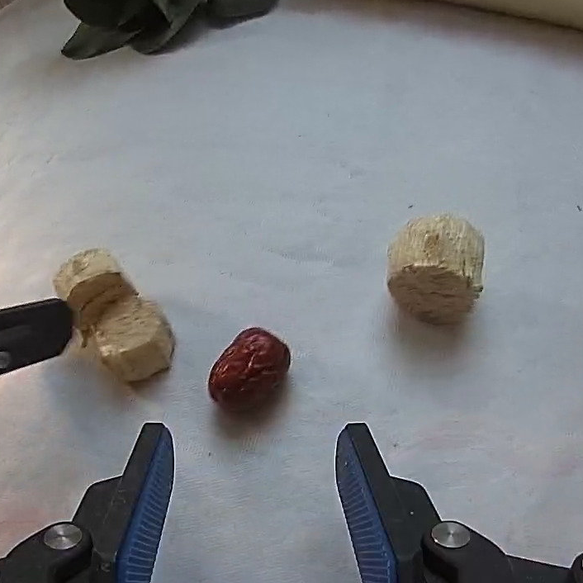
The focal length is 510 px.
Suppose the beige chunk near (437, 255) leans over sideways onto the red date. Which side of the beige chunk should be propped, right or left, camera's view? Left
To check whether a tray fits between them, you run a ruler from the beige chunk toward the red date. Which way in the picture does it point, left or right? Left
Treated as a south-up map, would the red date lie to the north of the beige chunk? Yes
